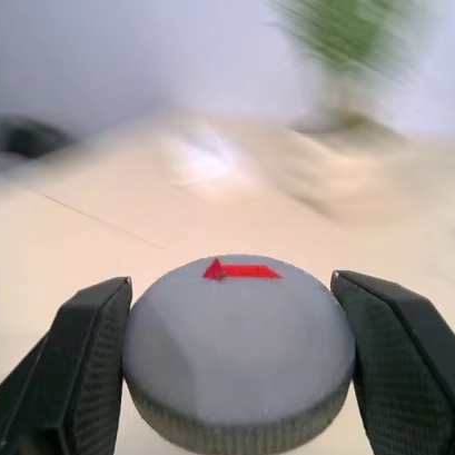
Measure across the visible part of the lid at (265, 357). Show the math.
Actual size ≈ 4.4 cm
Opposite edges: (124, 357), (354, 357)
Size in pixels = 354 − 124 = 230 px
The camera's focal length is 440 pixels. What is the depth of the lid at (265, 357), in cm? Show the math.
Distance from the camera = focal length × actual size ÷ size in pixels = 440 × 4.4 ÷ 230 = 8.4 cm
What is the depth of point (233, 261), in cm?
10.3
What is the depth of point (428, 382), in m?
0.061
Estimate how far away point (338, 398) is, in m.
0.078
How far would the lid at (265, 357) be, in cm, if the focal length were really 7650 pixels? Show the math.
Distance from the camera = focal length × actual size ÷ size in pixels = 7650 × 4.4 ÷ 230 = 146.3 cm
